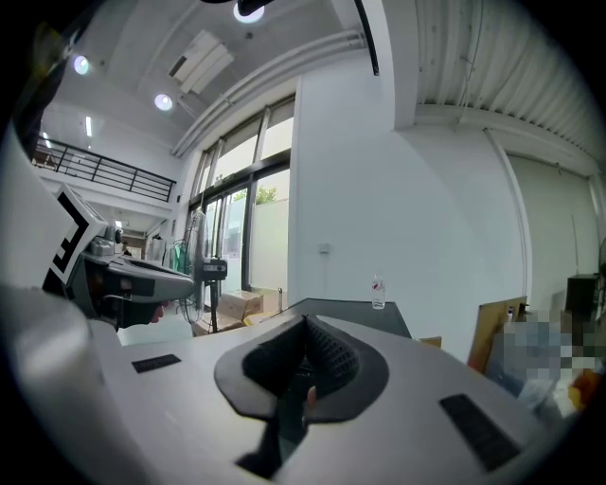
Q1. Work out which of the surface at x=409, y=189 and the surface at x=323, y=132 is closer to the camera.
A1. The surface at x=409, y=189

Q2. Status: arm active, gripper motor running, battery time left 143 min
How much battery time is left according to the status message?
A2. 143 min

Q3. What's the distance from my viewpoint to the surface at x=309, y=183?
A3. 1.501 m

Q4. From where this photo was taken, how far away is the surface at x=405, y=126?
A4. 1.066 m

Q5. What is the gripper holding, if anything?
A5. Nothing that can be seen

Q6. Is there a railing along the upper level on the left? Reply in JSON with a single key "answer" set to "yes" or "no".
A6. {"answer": "yes"}

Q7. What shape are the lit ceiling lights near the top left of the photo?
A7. Mostly round

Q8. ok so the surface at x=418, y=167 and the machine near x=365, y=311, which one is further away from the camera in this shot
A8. The surface at x=418, y=167

